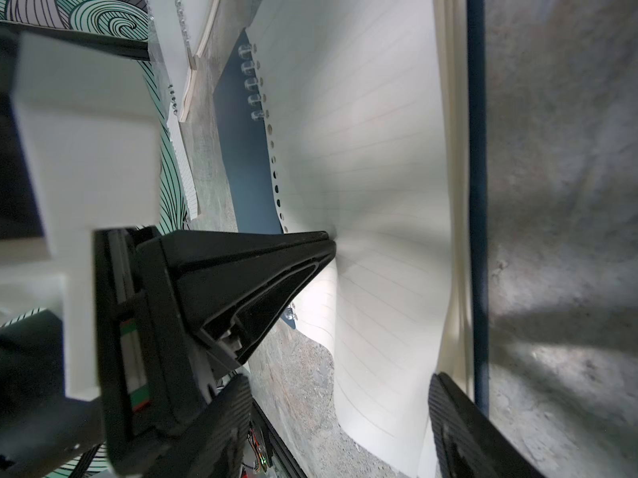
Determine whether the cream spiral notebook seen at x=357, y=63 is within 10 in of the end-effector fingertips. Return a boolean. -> true
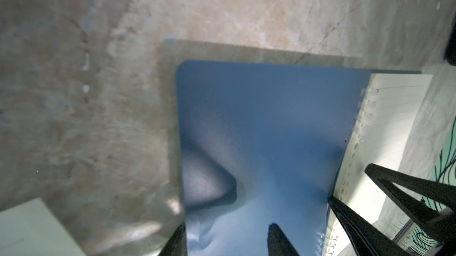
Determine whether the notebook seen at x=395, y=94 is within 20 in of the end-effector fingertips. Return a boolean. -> true
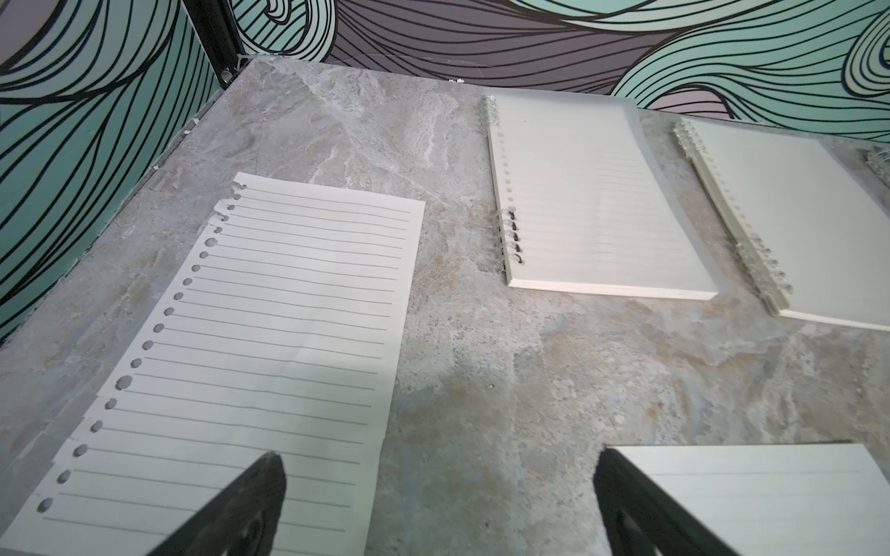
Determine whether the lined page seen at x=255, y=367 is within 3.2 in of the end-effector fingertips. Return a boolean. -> false
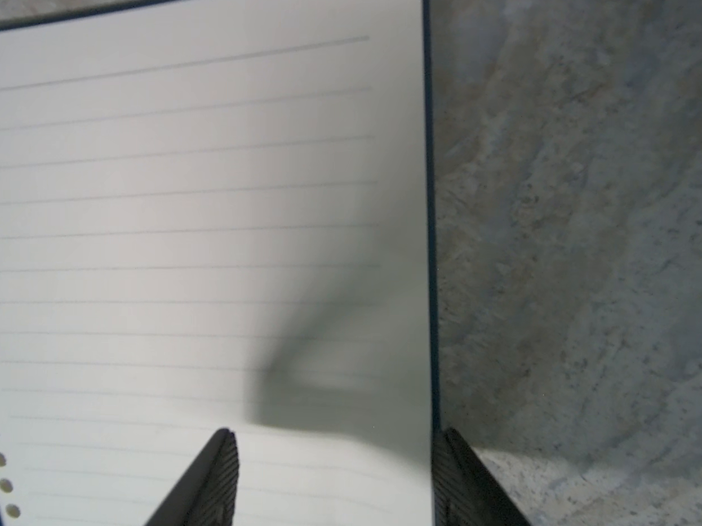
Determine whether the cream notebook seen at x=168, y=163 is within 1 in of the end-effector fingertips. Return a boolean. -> false
